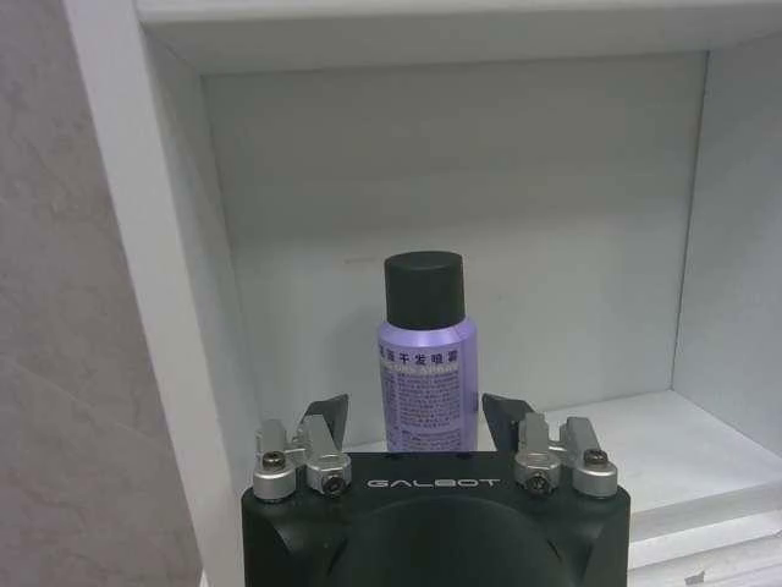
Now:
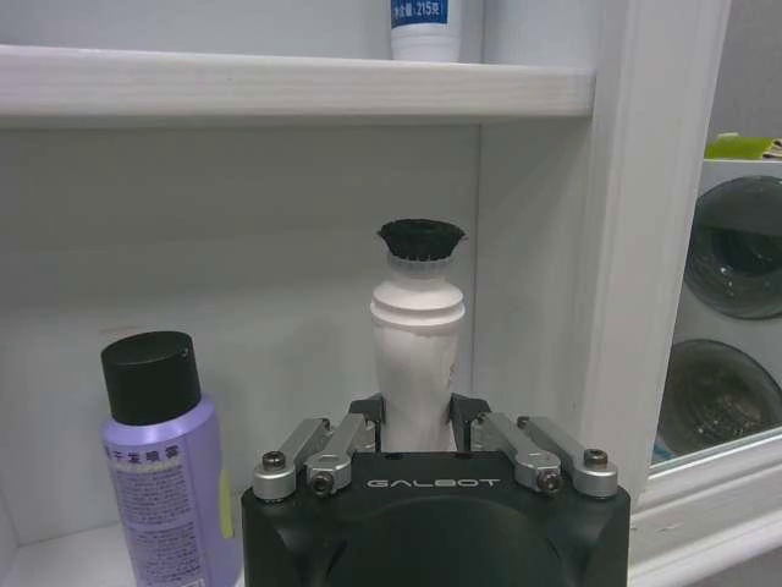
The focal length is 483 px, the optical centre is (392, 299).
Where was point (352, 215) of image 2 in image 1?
[575, 152]
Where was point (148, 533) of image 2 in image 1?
[422, 436]
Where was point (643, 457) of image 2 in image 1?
out of view
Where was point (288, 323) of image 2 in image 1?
[508, 260]
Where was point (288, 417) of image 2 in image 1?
[501, 355]
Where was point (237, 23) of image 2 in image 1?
out of view
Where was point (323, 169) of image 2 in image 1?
[551, 104]
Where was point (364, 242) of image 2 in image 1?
[584, 179]
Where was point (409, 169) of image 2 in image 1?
[633, 103]
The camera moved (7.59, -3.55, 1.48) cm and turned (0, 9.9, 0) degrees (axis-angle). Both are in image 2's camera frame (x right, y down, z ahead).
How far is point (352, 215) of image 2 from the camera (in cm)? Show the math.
Match in image 1: (575, 152)
Lens distortion: small
Corrected for the turn = (575, 152) rotated by (0, -9.9, 0) degrees = (485, 159)
Parallax in x = 485 - 352 = 133 px
Pixels from centre = 485 - 392 = 93 px
Depth = (focal length * move right - pixels from centre * move ahead) / parallax = (483 * 7.59 - 93 * 1.48) / 133 = (3665.97 - 137.64) / 133 = 3528.33 / 133 = 26.5 cm
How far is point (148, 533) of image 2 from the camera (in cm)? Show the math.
Match in image 1: (422, 436)
Lens distortion: small
Corrected for the turn = (422, 436) rotated by (0, -9.9, 0) degrees = (338, 437)
Parallax in x = 338 - 148 = 190 px
Pixels from centre = 338 - 392 = -54 px
Depth = (focal length * move right - pixels from centre * move ahead) / parallax = (483 * 7.59 - (-54) * 1.48) / 190 = (3665.97 - (-79.92)) / 190 = 3745.89 / 190 = 19.7 cm
